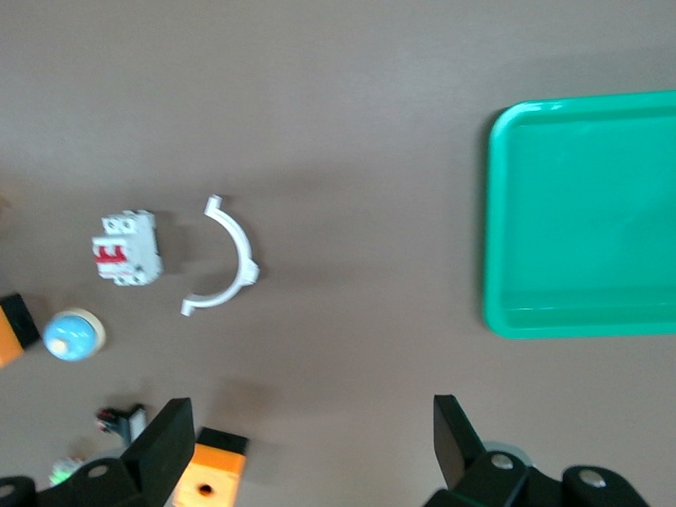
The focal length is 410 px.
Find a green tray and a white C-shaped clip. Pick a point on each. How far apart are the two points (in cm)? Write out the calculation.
Green tray: pixel (581, 216), depth ≈ 45.8 cm
White C-shaped clip: pixel (247, 269), depth ≈ 47.7 cm
Difference across the image ≈ 38.5 cm
Depth difference = 47.7 - 45.8 = 1.9 cm
Distance = sqrt(difference across the image^2 + depth difference^2) = sqrt(38.5^2 + 1.9^2) = 38.5 cm
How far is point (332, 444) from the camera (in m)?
0.565
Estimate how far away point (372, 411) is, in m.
0.546
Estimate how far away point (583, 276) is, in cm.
47.8
